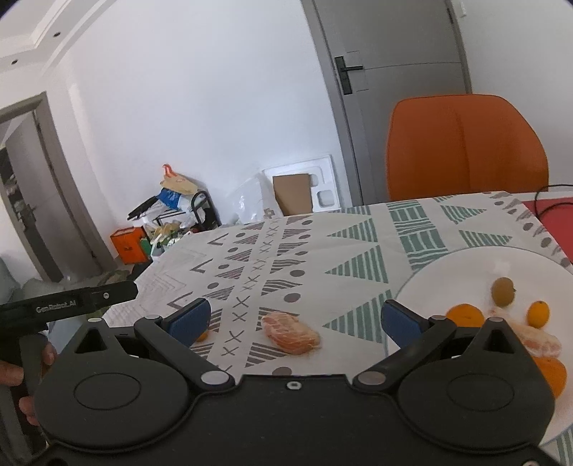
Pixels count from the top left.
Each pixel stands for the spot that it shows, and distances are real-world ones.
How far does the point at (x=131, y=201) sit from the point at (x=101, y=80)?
1139 millimetres
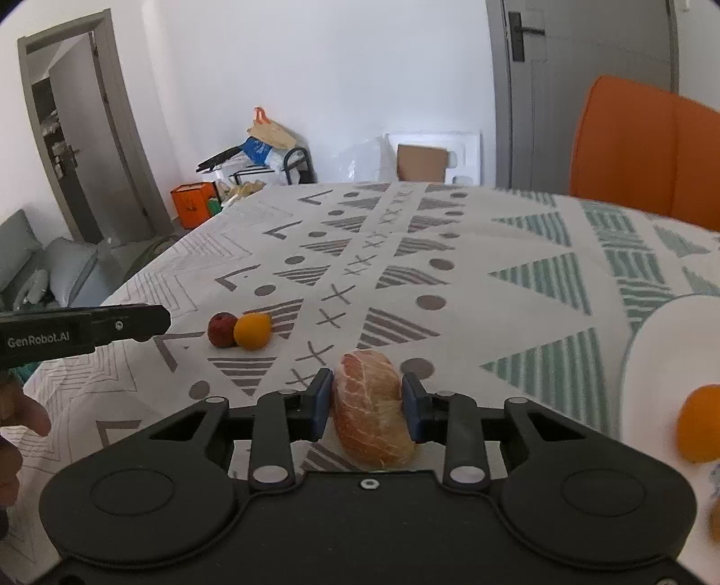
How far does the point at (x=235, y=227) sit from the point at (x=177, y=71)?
2188 millimetres
